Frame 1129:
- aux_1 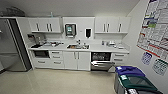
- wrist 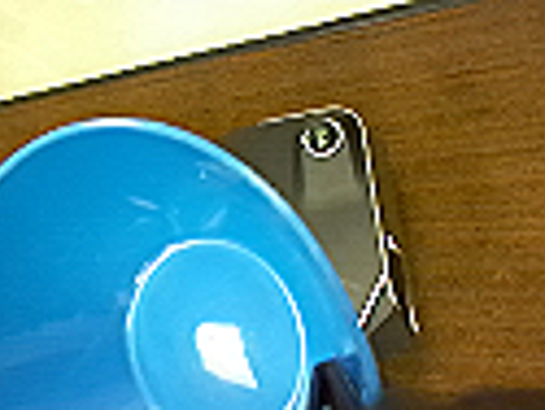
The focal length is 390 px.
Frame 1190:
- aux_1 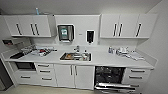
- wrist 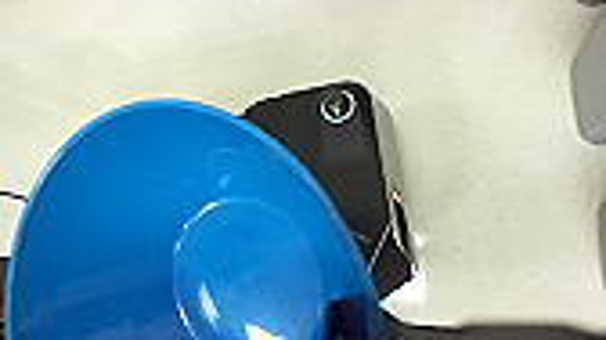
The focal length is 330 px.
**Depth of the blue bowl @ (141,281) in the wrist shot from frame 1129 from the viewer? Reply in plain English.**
20.5cm or so.

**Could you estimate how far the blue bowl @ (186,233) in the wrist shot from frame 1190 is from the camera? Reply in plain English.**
Estimated at 19.0cm.

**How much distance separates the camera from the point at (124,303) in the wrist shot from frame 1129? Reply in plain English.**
That's 20.7cm.

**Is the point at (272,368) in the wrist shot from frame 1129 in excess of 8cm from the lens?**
yes

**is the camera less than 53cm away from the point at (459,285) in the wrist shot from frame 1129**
no

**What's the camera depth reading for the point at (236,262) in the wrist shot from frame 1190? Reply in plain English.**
I'd say 17.9cm.

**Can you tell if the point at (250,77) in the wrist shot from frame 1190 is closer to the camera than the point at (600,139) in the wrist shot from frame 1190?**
no

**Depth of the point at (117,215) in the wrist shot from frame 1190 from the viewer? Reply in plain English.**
Somewhere near 17.7cm.

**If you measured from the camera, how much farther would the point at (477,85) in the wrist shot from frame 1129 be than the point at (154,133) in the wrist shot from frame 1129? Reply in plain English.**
My estimate is 62.4cm.

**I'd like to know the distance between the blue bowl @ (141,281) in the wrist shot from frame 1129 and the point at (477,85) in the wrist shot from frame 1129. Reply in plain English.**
That's roughly 79.0cm.

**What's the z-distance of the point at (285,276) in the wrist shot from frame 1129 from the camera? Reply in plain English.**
The camera is 16.7cm from the point at (285,276) in the wrist shot from frame 1129.

